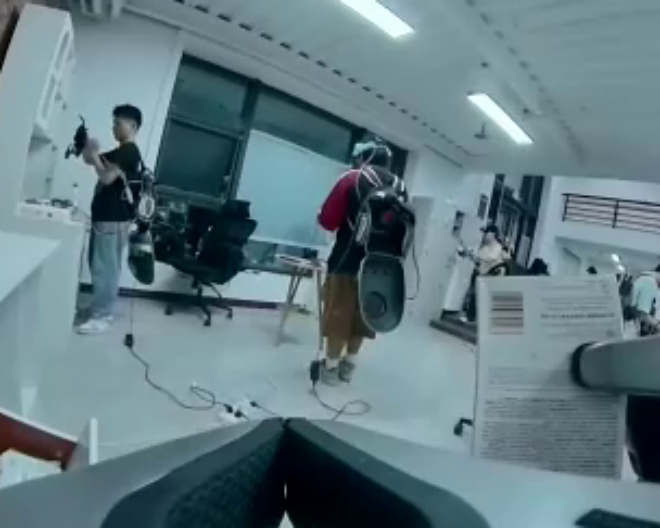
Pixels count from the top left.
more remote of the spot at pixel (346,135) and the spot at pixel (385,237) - the spot at pixel (346,135)
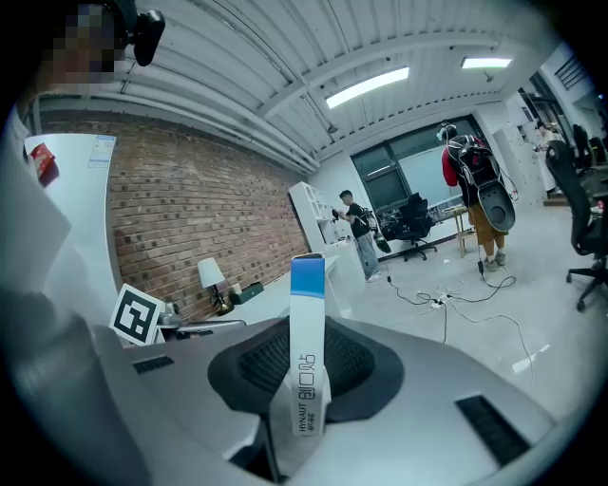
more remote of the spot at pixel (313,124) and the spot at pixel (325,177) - the spot at pixel (325,177)
